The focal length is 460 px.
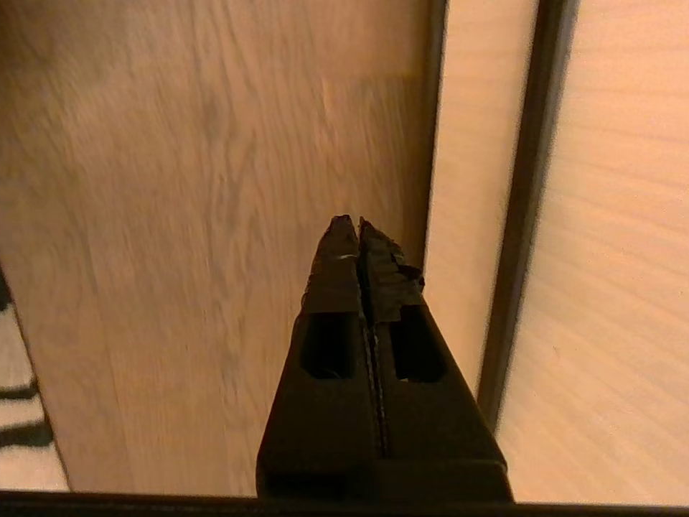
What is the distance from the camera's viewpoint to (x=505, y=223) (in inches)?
13.81

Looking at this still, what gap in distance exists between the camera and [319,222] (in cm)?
58.1

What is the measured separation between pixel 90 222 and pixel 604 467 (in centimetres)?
50.9

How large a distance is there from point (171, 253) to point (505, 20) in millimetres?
405

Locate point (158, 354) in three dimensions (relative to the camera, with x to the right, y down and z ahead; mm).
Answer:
(-236, 121, 569)

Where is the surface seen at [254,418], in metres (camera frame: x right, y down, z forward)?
(-0.130, 0.230, 0.655)

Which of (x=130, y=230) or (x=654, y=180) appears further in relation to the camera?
(x=130, y=230)

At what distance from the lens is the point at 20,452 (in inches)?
21.54

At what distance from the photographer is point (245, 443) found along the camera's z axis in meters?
0.666

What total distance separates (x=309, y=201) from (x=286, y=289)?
0.120 m

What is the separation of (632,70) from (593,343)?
0.535 feet

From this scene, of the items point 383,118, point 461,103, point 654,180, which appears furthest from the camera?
point 383,118

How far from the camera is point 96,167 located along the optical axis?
0.469 metres

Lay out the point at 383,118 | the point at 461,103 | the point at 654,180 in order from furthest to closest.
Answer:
the point at 383,118, the point at 461,103, the point at 654,180

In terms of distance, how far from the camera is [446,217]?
458 millimetres

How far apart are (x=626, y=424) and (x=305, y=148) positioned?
40.4 cm

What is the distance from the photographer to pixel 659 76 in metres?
0.246

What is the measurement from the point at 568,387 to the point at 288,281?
0.356m

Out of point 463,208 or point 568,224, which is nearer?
point 568,224

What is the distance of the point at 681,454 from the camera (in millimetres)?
259

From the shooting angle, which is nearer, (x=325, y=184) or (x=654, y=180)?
(x=654, y=180)

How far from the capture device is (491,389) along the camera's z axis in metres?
0.391

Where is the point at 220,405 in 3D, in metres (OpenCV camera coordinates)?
(-0.172, 0.202, 0.628)
